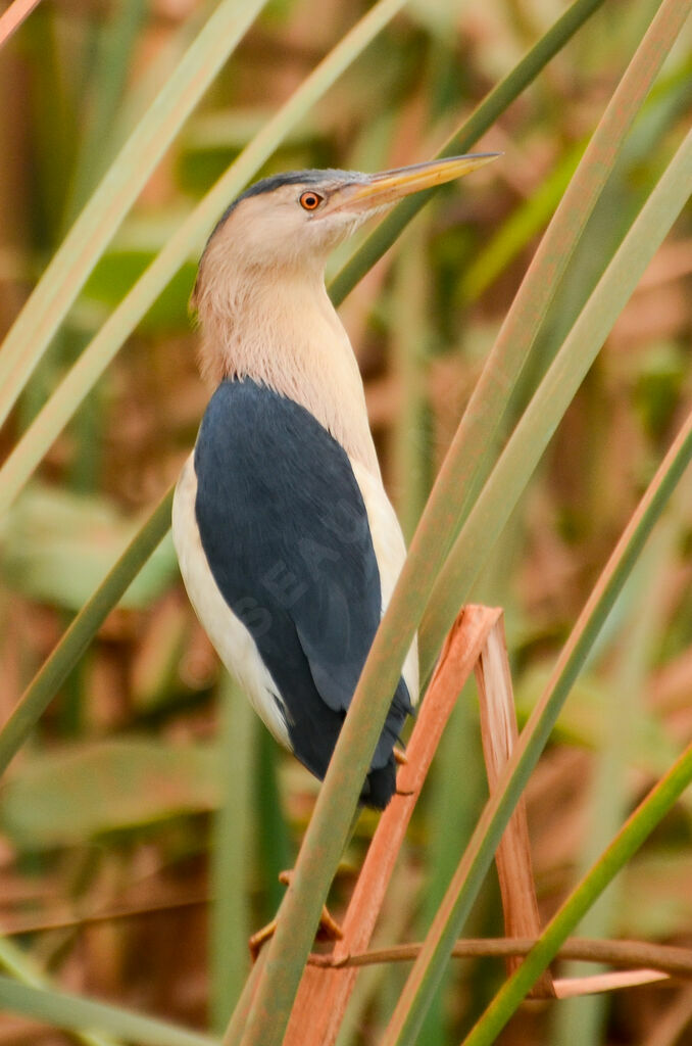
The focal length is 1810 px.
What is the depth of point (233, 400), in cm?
71.7
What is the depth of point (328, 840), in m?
0.51
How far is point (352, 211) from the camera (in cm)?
75.2
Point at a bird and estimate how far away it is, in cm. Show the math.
Position in the image: (293, 463)
Edge pixels: (288, 175), (318, 776)
Size in pixels = √((318 - 288)² + (776 - 175)²) = 602 px
Actual size ≈ 23.0 cm
Depth = focal length × actual size / size in pixels = 1810 × 23.0 / 602 = 69.2 cm
